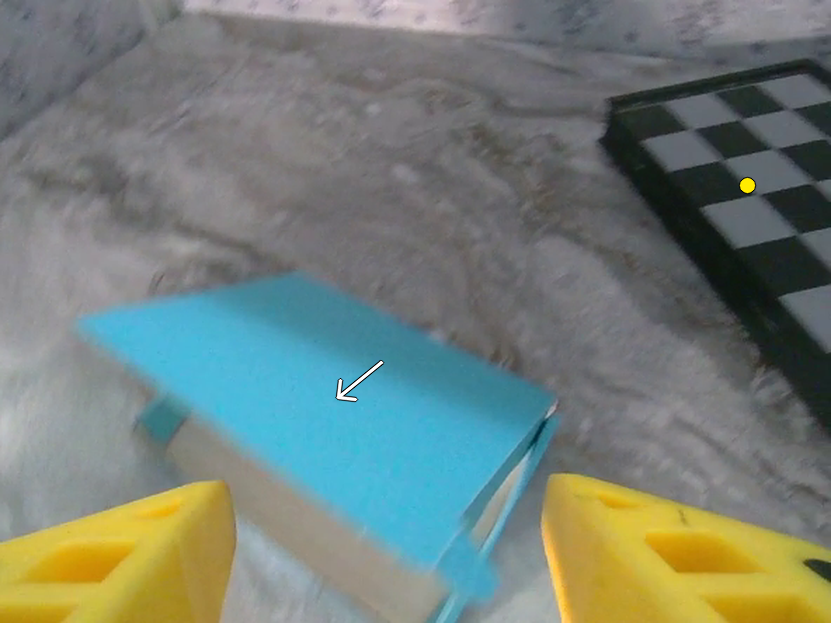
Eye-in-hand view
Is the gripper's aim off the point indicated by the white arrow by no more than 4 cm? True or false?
false
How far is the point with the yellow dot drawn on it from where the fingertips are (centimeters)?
38.3
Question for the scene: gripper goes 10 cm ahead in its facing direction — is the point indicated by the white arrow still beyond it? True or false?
true
